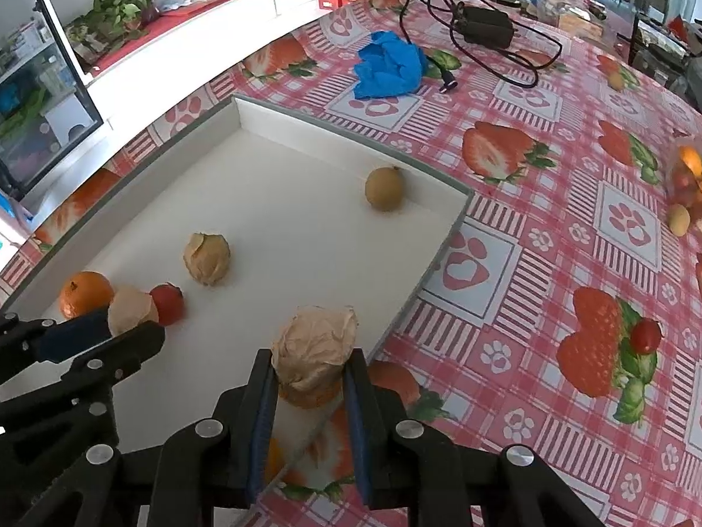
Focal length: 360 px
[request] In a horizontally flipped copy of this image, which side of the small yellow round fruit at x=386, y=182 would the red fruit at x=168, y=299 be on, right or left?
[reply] right
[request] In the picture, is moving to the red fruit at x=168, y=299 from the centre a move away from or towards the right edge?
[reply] away from
